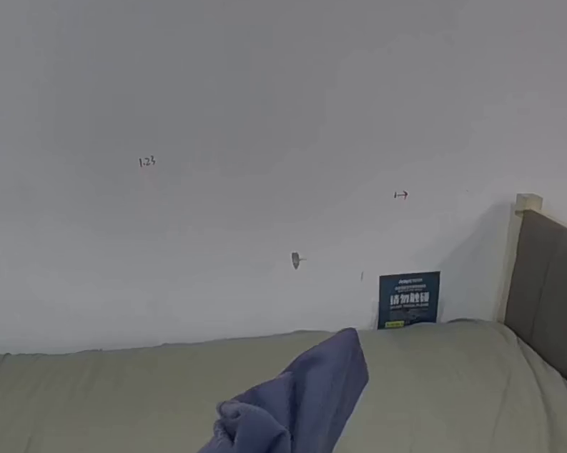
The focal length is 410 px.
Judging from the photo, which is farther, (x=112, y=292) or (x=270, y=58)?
(x=112, y=292)

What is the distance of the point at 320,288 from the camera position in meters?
1.04

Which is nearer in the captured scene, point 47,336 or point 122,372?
point 122,372

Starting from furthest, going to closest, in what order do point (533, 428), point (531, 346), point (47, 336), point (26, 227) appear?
point (47, 336) > point (26, 227) > point (531, 346) > point (533, 428)

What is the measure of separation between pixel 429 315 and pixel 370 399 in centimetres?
43.2

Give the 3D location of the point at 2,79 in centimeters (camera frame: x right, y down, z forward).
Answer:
(-69.7, -40.5, 83.9)

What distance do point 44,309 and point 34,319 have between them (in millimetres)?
54

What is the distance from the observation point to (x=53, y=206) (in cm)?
93.6

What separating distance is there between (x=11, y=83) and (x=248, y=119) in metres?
0.61

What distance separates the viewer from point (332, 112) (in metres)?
0.93

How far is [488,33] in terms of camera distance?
883 millimetres

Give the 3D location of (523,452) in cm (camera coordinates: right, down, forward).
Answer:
(41.6, 36.4, 53.7)

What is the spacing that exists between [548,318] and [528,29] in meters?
0.73

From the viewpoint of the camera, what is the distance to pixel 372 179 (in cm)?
97.4

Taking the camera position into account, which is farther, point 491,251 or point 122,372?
point 491,251

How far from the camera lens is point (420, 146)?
95.8 cm

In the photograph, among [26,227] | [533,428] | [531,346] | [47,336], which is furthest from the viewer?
[47,336]

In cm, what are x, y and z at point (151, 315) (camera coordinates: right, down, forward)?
(-35.4, 23.1, 103.0)

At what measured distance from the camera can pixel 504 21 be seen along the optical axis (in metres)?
0.87

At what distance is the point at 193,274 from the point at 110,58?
572 mm

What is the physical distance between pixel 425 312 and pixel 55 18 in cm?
123.6

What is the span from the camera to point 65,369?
880 mm

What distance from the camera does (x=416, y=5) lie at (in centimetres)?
86.4
